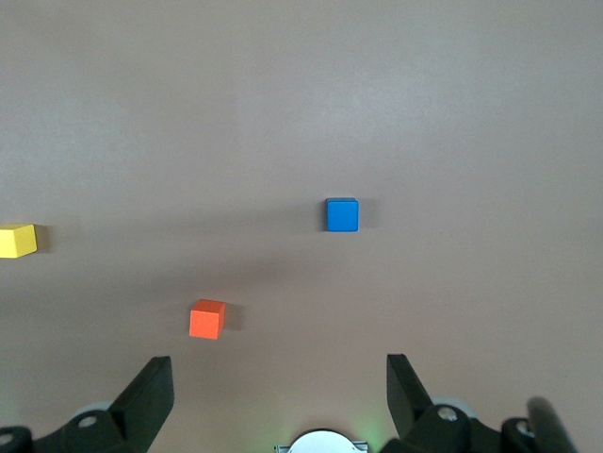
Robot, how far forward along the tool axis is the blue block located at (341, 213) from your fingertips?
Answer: 0.428 m or so.
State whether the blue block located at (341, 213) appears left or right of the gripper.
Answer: Right, I think.
